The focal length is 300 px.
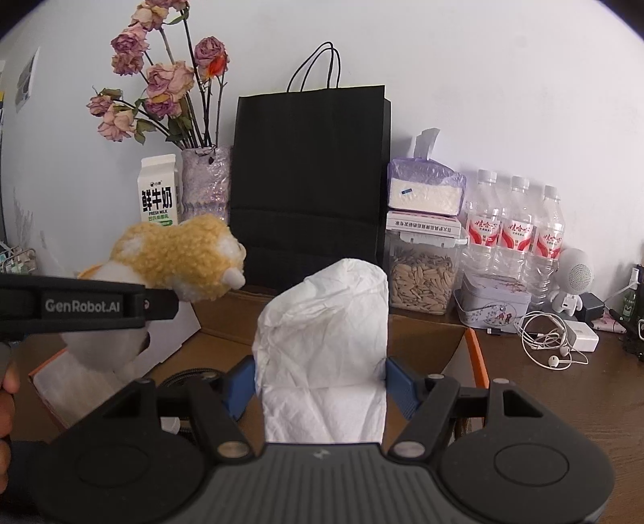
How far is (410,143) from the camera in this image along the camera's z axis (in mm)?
451

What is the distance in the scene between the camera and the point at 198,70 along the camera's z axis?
0.337 m

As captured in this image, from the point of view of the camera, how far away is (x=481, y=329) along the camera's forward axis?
39.2 cm

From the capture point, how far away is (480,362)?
203 millimetres

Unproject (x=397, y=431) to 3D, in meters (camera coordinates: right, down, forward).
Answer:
(0.063, 0.118, 0.228)

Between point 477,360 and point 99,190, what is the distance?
1066 millimetres

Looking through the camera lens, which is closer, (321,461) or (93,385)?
(321,461)

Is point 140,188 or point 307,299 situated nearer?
point 307,299

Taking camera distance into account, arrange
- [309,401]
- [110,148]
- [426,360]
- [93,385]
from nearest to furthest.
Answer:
[309,401], [93,385], [426,360], [110,148]

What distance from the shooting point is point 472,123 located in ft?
1.317

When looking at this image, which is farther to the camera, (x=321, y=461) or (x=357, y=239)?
(x=357, y=239)

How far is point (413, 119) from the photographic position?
43.3 centimetres

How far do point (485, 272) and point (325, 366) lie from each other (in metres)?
0.400

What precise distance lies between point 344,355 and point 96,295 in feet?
0.356

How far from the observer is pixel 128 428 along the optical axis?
0.055 meters

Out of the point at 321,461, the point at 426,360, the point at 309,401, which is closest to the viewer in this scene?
the point at 321,461

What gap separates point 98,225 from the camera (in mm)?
790

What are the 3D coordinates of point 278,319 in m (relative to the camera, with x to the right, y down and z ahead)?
(-0.021, 0.013, 0.141)

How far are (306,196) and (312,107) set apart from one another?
0.142 metres

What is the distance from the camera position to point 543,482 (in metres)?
0.036

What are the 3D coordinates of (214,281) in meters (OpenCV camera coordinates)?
(-0.064, -0.005, 0.170)

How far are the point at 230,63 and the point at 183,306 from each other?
1.709 feet

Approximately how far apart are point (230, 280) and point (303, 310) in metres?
0.058
